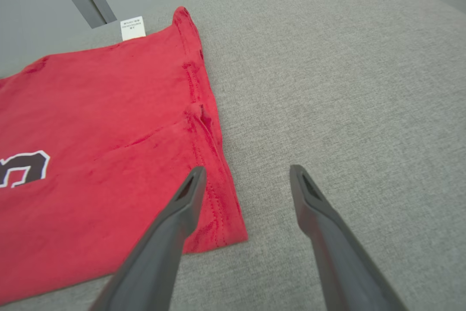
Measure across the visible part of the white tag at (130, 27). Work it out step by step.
Physical size ~ 2.7 cm
Edge pixels: (121, 30), (144, 25)
Size in pixels = sqrt((144 - 121)**2 + (30 - 25)**2) = 24 px
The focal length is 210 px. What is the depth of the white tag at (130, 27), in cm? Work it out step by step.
Depth = focal length * physical size / size in pixels = 210 * 2.7 / 24 = 23.6 cm
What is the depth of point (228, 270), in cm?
11.6
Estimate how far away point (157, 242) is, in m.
0.065
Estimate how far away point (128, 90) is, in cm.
19.2
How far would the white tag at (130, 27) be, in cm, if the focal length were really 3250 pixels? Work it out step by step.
Depth = focal length * physical size / size in pixels = 3250 * 2.7 / 24 = 365.6 cm
